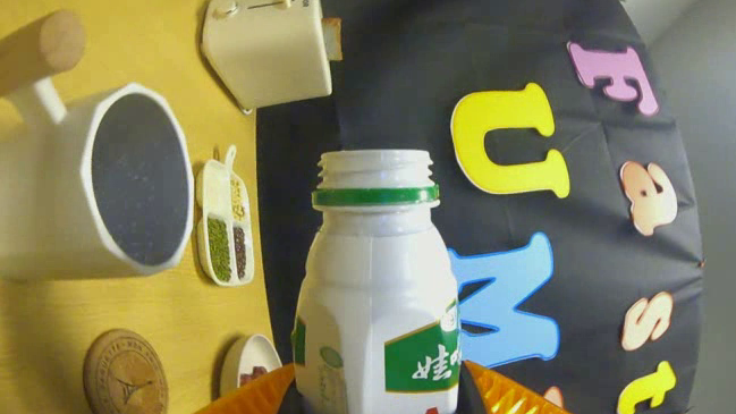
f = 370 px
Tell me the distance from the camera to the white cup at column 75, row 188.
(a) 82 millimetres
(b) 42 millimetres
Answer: a
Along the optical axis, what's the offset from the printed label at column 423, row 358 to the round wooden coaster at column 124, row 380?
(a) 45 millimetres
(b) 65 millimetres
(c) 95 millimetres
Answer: b
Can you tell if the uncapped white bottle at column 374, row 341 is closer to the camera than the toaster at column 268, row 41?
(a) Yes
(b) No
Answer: a
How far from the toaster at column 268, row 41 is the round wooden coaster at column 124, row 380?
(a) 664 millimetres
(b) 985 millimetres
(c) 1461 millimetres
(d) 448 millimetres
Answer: d
